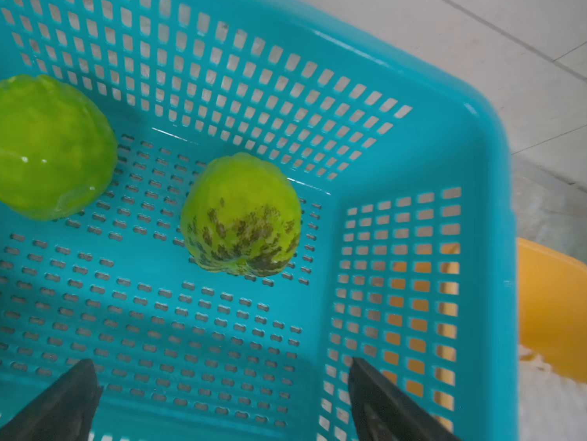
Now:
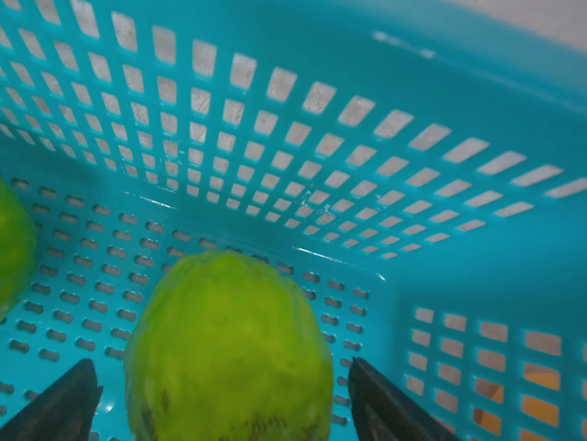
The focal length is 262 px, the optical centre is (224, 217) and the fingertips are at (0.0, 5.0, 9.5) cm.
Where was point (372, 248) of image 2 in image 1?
[322, 170]
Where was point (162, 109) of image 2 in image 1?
[193, 60]
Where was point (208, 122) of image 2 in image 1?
[218, 69]
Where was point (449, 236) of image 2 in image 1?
[361, 152]
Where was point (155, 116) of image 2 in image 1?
[187, 65]
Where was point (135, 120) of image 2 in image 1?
[173, 68]
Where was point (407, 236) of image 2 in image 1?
[340, 156]
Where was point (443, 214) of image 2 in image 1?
[355, 135]
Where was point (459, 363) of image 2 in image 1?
[368, 228]
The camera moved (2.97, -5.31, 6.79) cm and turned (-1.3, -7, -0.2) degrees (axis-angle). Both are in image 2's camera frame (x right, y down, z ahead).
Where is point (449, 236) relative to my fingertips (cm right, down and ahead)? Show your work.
Match in image 1: (361, 152)
Lens distortion: small, but non-square pixels can throw off triangulation
Estimated depth ≈ 11.0 cm
Right of the camera = (x - centre x) × depth / focal length = (449 - 224) × 11.0 / 262 = 9.4 cm
Down from the camera = (y - centre y) × depth / focal length = (236 - 217) × 11.0 / 262 = 0.8 cm
From the fingertips = (right, down, depth) - fingertips = (9.4, 0.8, 11.0) - (0.0, 5.0, 9.5) = (9.4, -4.2, 1.5) cm
Between the fingers? no
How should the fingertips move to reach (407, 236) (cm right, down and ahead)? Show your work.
Match in image 1: (340, 156)
Lens distortion: small, but non-square pixels can throw off triangulation
Estimated depth ≈ 11.8 cm
Right of the camera = (x - centre x) × depth / focal length = (407 - 224) × 11.8 / 262 = 8.2 cm
Down from the camera = (y - centre y) × depth / focal length = (236 - 217) × 11.8 / 262 = 0.9 cm
From the fingertips = (right, down, depth) - fingertips = (8.2, 0.9, 11.8) - (0.0, 5.0, 9.5) = (8.2, -4.1, 2.3) cm
Between the fingers? no
